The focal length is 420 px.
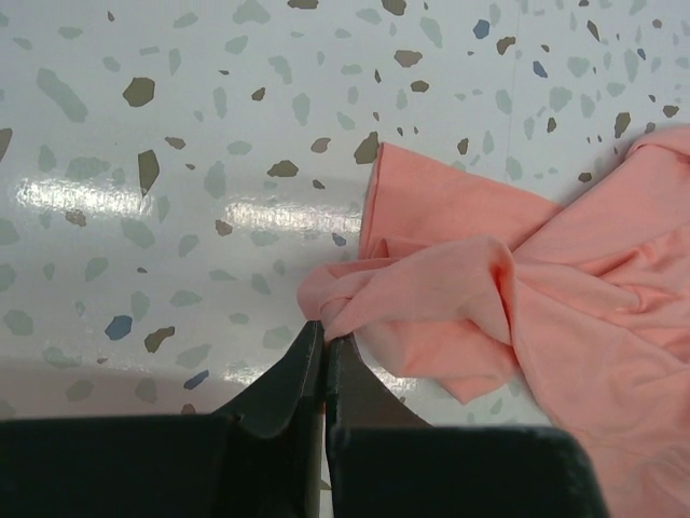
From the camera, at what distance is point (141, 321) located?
24.3 centimetres

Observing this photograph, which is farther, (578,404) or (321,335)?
(578,404)

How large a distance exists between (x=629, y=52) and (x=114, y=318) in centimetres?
43.5

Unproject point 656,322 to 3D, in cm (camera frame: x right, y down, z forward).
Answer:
(25.8, 5.1, 35.3)

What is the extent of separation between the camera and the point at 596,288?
12.38 inches

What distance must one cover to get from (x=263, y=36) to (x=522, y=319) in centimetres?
25.7

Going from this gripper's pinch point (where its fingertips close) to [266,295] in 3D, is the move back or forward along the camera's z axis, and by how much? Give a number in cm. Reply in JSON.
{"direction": "forward", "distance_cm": 11.6}

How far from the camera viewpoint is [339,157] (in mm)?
275

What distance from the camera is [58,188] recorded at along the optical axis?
0.746 feet

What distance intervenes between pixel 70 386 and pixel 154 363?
4.5cm

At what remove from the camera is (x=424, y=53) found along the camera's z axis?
0.290m

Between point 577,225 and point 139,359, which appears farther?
point 577,225

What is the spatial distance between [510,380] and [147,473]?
1.093 ft

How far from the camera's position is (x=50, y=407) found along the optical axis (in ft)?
0.757

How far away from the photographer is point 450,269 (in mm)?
208

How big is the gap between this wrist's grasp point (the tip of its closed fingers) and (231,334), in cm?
13.0

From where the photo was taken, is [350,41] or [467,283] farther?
[350,41]

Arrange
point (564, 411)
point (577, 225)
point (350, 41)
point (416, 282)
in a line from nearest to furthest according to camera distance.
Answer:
point (416, 282) < point (350, 41) < point (577, 225) < point (564, 411)

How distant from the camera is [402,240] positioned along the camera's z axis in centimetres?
28.0

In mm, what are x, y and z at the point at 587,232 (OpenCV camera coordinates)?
(176, -22, 312)

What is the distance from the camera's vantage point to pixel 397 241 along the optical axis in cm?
27.9

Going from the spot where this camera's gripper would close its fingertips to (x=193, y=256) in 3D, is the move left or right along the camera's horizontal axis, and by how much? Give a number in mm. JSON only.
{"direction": "left", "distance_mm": 86}

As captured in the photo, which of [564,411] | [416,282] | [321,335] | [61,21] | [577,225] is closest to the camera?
[321,335]

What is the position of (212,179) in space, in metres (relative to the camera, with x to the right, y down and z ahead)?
(-0.084, -0.050, 0.252)

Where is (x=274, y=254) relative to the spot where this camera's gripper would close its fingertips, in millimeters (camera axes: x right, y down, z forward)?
(-41, -30, 117)

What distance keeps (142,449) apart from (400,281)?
0.166 meters

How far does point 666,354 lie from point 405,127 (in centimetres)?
29.8
